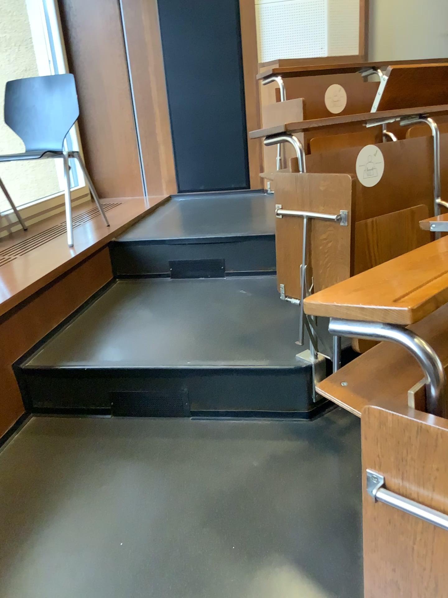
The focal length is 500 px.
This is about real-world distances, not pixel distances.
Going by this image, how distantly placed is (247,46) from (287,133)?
58.0 inches

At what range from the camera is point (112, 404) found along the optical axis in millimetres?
1893

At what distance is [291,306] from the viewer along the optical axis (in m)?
2.01

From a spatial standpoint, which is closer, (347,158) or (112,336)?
(347,158)

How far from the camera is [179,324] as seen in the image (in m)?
2.11

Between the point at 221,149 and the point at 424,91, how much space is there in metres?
1.98

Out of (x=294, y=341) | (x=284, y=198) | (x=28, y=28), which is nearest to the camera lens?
(x=284, y=198)

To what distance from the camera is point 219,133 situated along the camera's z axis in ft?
12.1

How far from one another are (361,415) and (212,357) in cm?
114

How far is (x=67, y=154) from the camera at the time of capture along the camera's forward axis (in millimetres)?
2539

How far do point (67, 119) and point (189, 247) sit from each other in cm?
87

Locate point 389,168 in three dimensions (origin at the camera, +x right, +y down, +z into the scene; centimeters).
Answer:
(61, -46, 183)

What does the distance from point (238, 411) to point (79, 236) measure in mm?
1434

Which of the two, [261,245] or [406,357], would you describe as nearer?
[406,357]

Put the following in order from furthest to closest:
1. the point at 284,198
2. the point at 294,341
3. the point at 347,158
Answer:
1. the point at 294,341
2. the point at 347,158
3. the point at 284,198

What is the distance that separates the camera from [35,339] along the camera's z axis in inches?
78.1

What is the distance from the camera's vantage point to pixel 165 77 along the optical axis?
11.8 ft

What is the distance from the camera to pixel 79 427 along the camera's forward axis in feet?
5.97

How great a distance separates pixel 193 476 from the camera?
152 centimetres

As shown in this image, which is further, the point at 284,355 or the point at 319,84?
the point at 319,84

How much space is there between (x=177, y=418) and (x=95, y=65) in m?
2.88

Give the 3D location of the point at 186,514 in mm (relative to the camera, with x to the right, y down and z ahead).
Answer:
(-100, 612, 1375)

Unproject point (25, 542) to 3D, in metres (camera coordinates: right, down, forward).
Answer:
(-0.53, 0.67, 1.33)
